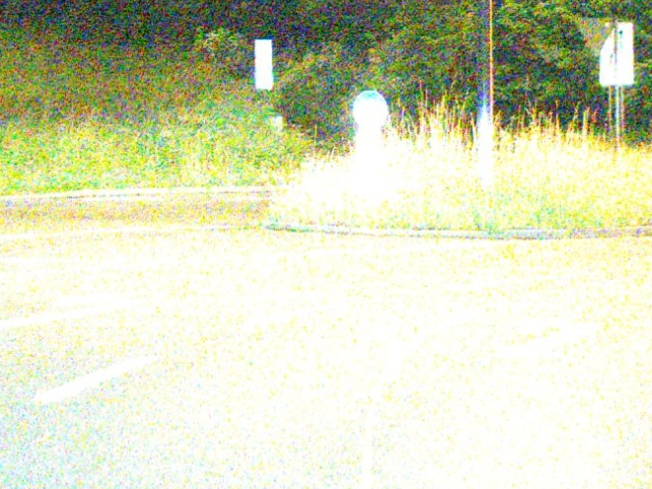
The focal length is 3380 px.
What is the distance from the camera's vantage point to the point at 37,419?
15.8 meters

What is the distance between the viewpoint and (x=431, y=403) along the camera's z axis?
17360mm

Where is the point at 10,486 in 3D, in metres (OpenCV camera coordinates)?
(-1.22, 0.93, 13.10)

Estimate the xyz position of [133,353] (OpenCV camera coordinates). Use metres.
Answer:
(-1.14, 0.64, 20.01)

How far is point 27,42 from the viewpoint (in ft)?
183

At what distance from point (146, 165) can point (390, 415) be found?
3465 cm

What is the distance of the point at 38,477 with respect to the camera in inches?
530

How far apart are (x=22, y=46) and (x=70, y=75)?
35.7 inches

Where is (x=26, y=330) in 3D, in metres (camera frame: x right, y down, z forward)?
(-1.90, 0.54, 21.39)

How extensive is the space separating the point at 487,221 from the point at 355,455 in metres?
22.7

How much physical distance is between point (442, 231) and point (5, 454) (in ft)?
75.9

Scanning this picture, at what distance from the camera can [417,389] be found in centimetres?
1828

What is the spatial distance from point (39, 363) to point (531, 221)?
19.0m

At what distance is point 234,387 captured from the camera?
17922 millimetres

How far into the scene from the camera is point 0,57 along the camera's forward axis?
169 feet

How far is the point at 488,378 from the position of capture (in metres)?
19.3

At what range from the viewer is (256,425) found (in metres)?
15.8
